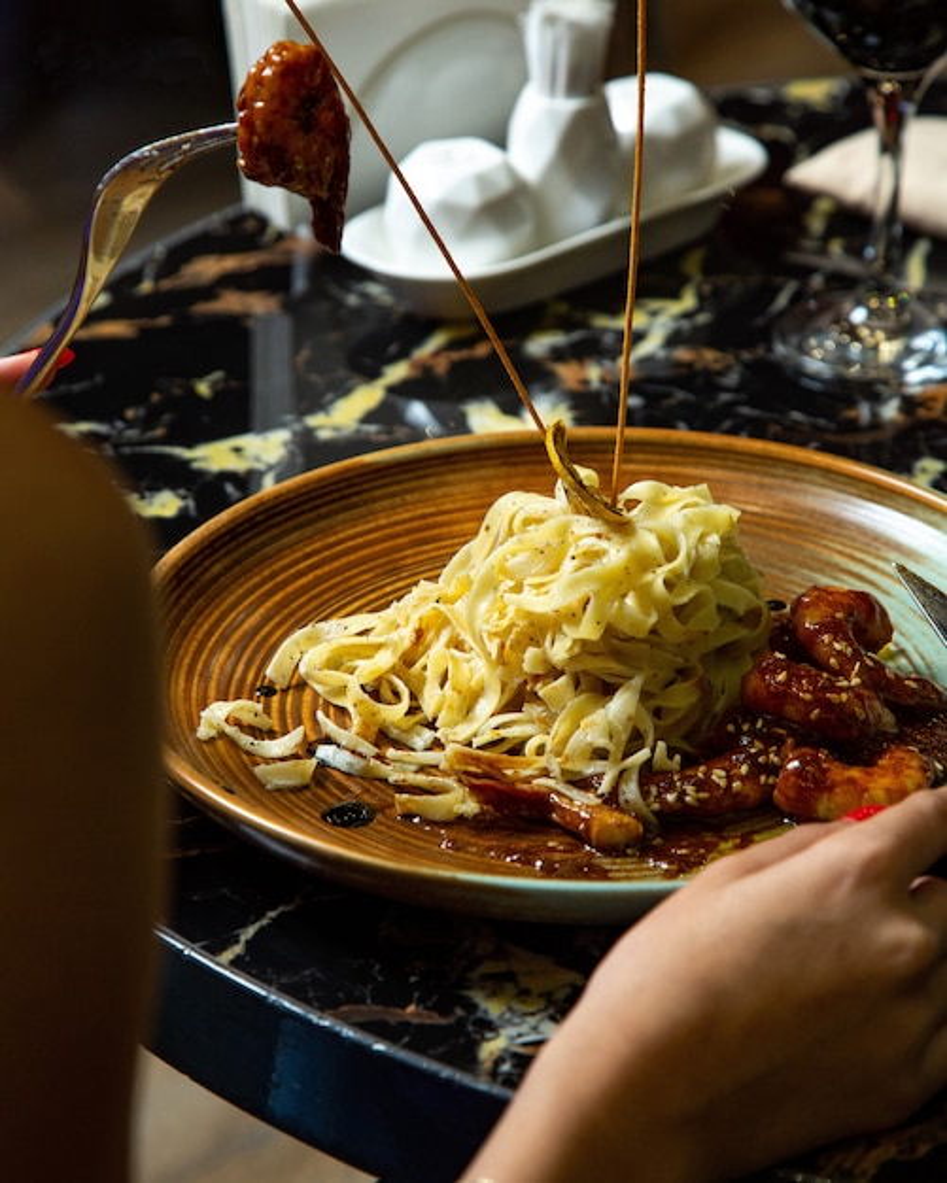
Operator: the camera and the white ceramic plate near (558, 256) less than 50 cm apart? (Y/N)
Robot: N
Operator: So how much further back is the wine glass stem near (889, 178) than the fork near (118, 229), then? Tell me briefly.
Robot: Approximately 30.7 cm.
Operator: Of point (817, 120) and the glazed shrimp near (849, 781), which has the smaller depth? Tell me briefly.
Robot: The glazed shrimp near (849, 781) is the nearer one.
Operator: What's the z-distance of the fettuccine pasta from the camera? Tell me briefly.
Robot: Roughly 76.5 cm from the viewpoint.
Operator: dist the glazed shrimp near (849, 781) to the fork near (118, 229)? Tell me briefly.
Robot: The distance is about 27.9 cm.
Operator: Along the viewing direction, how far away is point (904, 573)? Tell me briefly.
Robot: It's 79.3 cm away.
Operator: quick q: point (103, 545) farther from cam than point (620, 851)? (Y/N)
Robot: N
